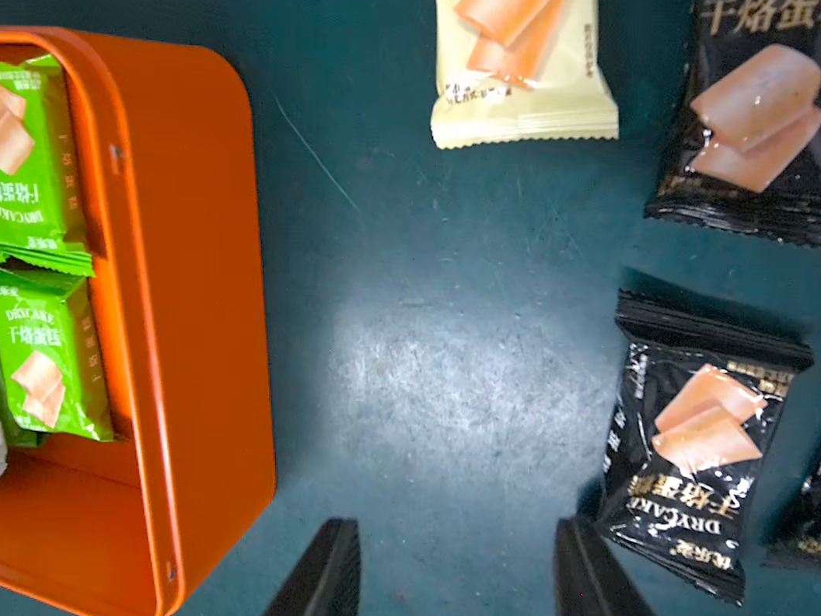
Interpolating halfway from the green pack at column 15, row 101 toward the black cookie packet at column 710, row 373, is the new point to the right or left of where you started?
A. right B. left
A
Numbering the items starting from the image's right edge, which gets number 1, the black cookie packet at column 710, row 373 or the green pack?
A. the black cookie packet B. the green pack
A
